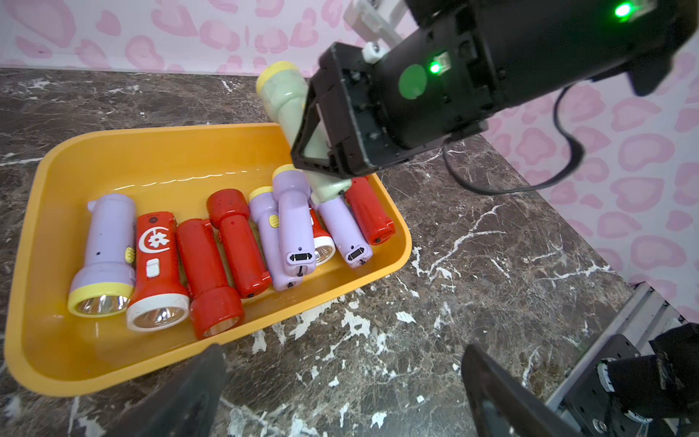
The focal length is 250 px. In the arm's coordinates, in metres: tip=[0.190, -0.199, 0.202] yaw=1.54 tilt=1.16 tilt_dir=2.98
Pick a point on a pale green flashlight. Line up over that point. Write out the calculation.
Pale green flashlight: at (283, 98)
Spot straight below the gripper: (285, 397)
Gap right in the image ≈ -0.048 m
Gap up in the image ≈ 0.179 m
Image right, in the arm's axes = (cos(yaw), sin(yaw)) = (cos(1.54), sin(1.54)) = (0.031, 1.000)
Image up, in the arm's axes = (-sin(yaw), cos(yaw)) = (-1.000, 0.031)
Move = gap right × image right + gap up × image up = -0.048 × (0.031, 1.000) + 0.179 × (-1.000, 0.031) = (-0.180, -0.042) m
Target = tip + move = (0.190, -0.199) + (-0.180, -0.042) = (0.010, -0.241) m
Length of the move = √((-0.180)² + (-0.042)²) = 0.185 m
Lined up to begin with (within 0.02 m)? 0.185 ≥ 0.02, so no
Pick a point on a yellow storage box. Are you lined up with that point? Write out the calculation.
Yellow storage box: at (151, 136)
Spot straight below the gripper: (285, 397)
Gap right in the image ≈ -0.195 m
Gap up in the image ≈ 0.229 m
Image right, in the arm's axes = (cos(yaw), sin(yaw)) = (cos(1.54), sin(1.54)) = (0.031, 1.000)
Image up, in the arm's axes = (-sin(yaw), cos(yaw)) = (-1.000, 0.031)
Move = gap right × image right + gap up × image up = -0.195 × (0.031, 1.000) + 0.229 × (-1.000, 0.031) = (-0.235, -0.188) m
Target = tip + move = (0.190, -0.199) + (-0.235, -0.188) = (-0.045, -0.387) m
Length of the move = √((-0.235)² + (-0.188)²) = 0.301 m
Lined up (within 0.02 m)? 0.301 ≥ 0.02, so no
